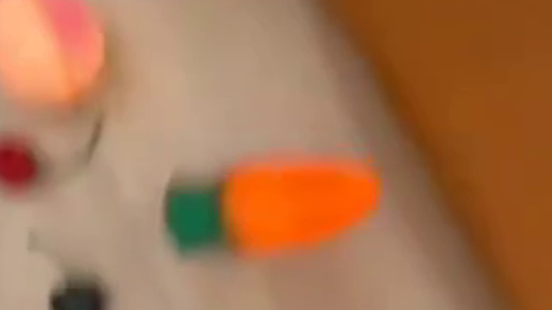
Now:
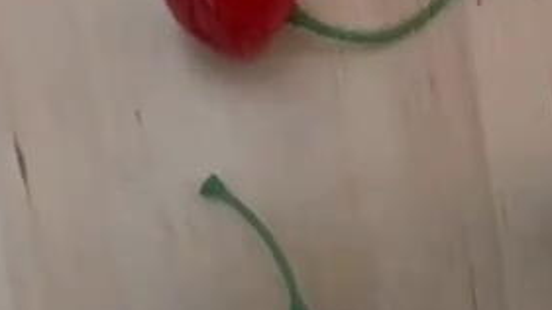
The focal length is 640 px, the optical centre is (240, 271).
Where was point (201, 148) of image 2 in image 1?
[27, 224]
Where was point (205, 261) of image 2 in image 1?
[40, 267]
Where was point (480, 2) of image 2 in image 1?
[116, 142]
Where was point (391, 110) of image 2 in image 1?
[94, 192]
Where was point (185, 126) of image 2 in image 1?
[19, 218]
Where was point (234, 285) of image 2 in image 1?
[54, 273]
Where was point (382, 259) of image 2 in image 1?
[106, 249]
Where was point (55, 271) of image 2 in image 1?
out of view
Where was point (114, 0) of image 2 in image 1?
out of view
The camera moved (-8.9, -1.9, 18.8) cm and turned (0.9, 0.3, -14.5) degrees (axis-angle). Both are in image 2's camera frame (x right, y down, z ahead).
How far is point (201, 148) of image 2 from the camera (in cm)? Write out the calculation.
In image 1: (27, 224)
Lens distortion: small
With the camera's turn undone = (27, 224) rotated by (-0.9, -0.3, 14.5) degrees = (41, 182)
Shift in x = 41 - 201 = -160 px
Pixels from centre = 41 - 240 = -199 px
Depth = (focal length · move right - pixels from centre · move ahead) / shift = (640 · (-8.9) - (-199) · 18.8) / (-160) = (-5696 - (-3741.2)) / (-160) = -1954.8 / (-160) = 12.2 cm
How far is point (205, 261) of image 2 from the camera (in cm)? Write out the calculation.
In image 1: (40, 267)
Lens distortion: small
With the camera's turn undone = (40, 267) rotated by (-0.9, -0.3, 14.5) degrees = (43, 227)
Shift in x = 43 - 205 = -162 px
Pixels from centre = 43 - 240 = -197 px
Depth = (focal length · move right - pixels from centre · move ahead) / shift = (640 · (-8.9) - (-197) · 18.8) / (-162) = (-5696 - (-3703.6)) / (-162) = -1992.4 / (-162) = 12.3 cm
